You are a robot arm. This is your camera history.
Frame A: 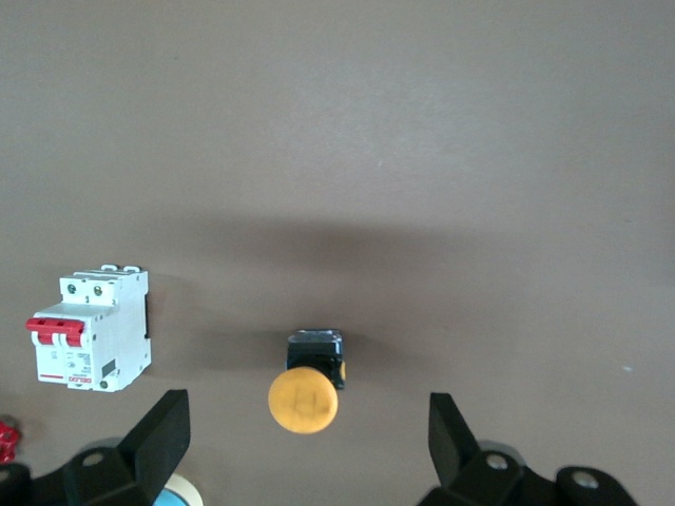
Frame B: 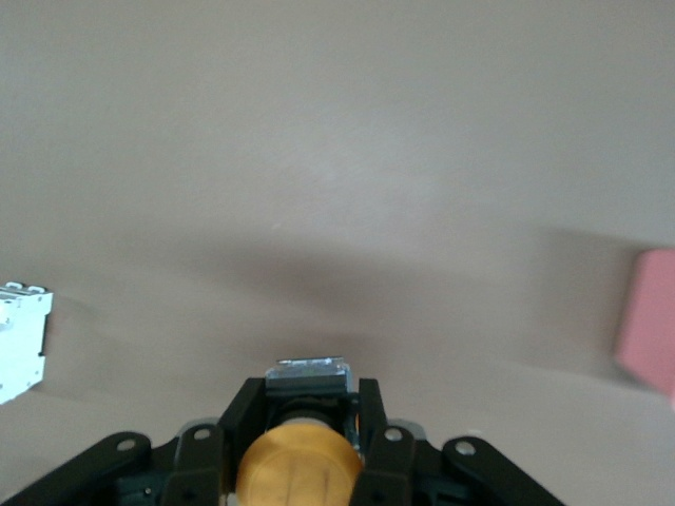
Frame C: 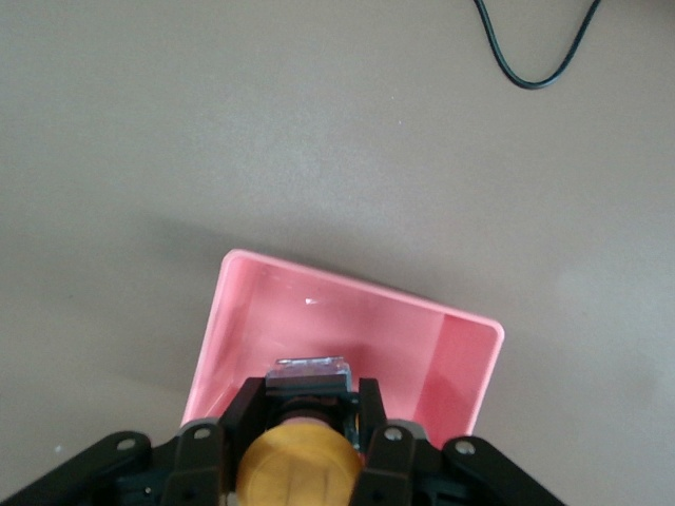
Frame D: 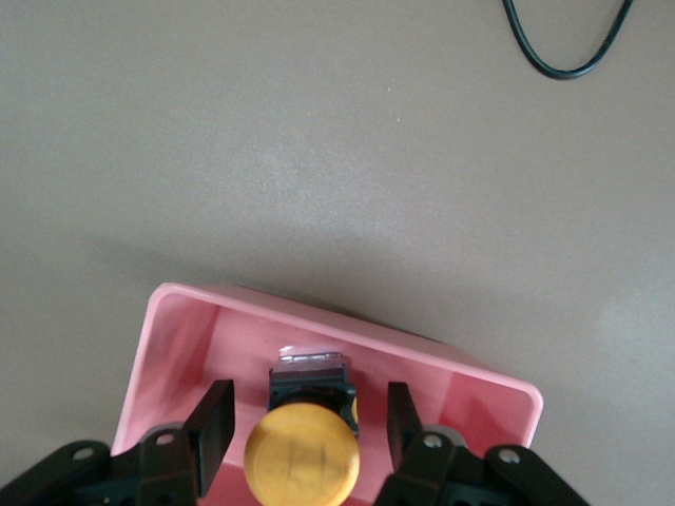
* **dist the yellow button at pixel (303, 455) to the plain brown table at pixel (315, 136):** 14.8 centimetres
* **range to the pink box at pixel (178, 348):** 16.8 centimetres
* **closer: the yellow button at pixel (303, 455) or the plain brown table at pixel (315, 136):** the yellow button
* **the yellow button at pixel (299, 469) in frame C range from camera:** 12.0 centimetres
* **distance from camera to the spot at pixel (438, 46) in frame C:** 25.9 centimetres
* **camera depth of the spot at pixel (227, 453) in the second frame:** 11.4 centimetres
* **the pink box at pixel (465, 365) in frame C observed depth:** 23.0 centimetres
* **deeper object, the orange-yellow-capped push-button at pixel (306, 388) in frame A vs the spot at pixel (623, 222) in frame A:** the spot at pixel (623, 222) in frame A
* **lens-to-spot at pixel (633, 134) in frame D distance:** 21.4 centimetres
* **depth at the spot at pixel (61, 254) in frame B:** 31.6 centimetres
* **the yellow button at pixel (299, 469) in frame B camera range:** 11.9 centimetres
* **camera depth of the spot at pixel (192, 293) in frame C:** 26.9 centimetres
